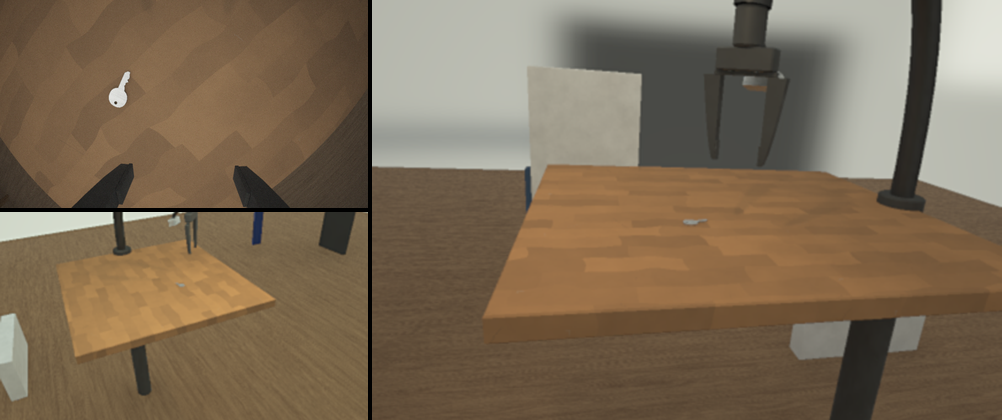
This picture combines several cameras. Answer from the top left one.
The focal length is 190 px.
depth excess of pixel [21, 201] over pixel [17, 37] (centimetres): 125
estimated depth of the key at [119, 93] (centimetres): 20
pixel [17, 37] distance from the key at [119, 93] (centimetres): 20
